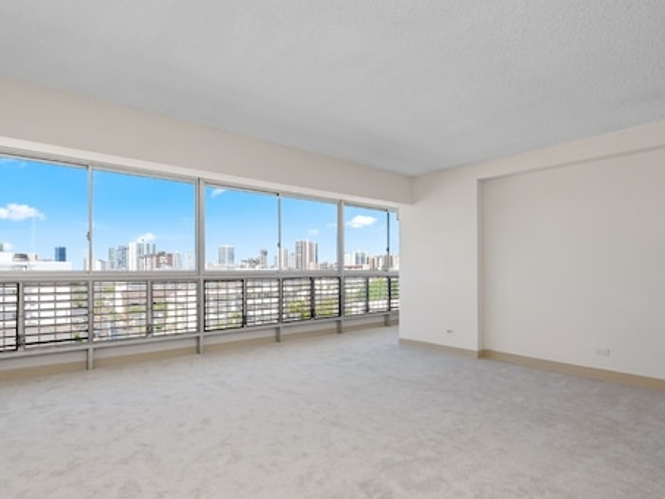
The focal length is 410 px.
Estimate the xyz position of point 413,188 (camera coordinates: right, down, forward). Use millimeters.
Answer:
(1161, -866, 5993)

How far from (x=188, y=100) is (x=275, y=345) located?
11.8 feet

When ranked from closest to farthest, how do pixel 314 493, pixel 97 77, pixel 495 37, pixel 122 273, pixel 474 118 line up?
pixel 314 493, pixel 495 37, pixel 97 77, pixel 474 118, pixel 122 273

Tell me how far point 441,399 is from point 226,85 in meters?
3.02

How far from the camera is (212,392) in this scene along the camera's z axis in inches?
143

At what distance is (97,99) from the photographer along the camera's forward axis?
337 cm

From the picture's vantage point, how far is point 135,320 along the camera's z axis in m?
4.79

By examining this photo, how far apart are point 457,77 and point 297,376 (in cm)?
307

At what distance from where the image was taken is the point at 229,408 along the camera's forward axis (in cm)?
321

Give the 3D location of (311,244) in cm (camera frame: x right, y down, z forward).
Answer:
(-34, -7, 682)

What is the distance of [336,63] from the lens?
2.73 m

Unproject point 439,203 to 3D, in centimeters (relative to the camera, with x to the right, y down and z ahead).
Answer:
(144, -61, 560)

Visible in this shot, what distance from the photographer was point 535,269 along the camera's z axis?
475cm

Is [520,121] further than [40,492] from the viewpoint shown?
Yes

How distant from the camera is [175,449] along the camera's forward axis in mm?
2479

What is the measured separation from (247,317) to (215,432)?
3.07 m

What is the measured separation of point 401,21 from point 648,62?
1.68 m

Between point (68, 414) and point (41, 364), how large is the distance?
151 centimetres

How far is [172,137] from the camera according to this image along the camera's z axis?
3.80 meters

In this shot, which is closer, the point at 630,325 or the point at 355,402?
the point at 355,402

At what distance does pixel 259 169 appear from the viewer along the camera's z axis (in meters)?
4.36

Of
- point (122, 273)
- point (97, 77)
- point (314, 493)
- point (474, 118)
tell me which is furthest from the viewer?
point (122, 273)

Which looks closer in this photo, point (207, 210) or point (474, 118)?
point (474, 118)
